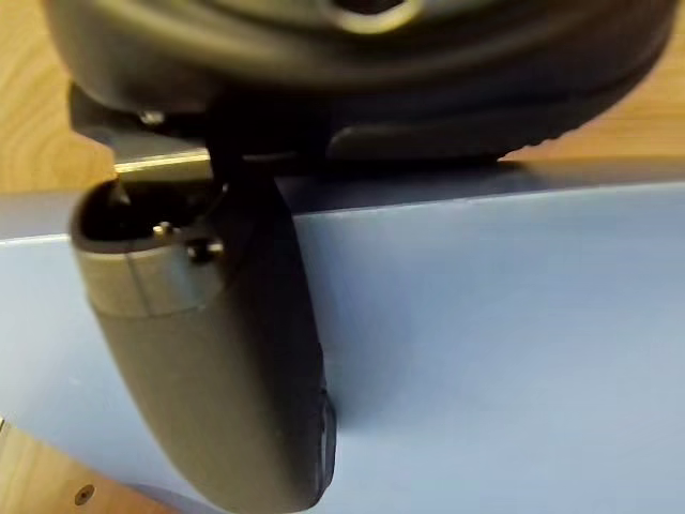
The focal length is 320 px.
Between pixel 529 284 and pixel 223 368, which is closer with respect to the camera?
pixel 223 368

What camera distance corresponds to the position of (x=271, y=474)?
7.5cm

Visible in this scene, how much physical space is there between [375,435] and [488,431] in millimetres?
46

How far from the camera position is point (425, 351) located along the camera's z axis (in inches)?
4.73

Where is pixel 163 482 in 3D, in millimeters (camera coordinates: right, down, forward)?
(-107, 128, 186)

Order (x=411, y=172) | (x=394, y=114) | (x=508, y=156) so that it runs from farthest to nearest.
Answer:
1. (x=508, y=156)
2. (x=411, y=172)
3. (x=394, y=114)

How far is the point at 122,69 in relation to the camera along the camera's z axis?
0.146 ft

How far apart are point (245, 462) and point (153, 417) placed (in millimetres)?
21

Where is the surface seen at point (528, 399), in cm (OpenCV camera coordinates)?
(6.6, 5.1, 11.9)

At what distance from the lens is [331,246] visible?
0.077 metres

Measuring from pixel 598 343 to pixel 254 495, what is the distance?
4.80 inches

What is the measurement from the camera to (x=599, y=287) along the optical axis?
8.9 centimetres

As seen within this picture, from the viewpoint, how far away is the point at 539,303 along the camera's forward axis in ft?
0.325

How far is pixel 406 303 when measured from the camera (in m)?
0.103

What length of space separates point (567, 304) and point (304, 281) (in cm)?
8.2

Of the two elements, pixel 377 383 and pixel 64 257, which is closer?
pixel 64 257

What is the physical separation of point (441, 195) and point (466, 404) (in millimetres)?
90

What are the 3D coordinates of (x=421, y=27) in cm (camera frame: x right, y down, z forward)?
(0.9, -2.8, 3.8)

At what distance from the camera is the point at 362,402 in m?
0.138

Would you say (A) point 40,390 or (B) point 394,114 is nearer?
(B) point 394,114

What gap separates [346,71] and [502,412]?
0.130m

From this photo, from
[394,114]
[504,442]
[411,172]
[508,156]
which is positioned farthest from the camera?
[504,442]

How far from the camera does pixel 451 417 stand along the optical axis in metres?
0.126
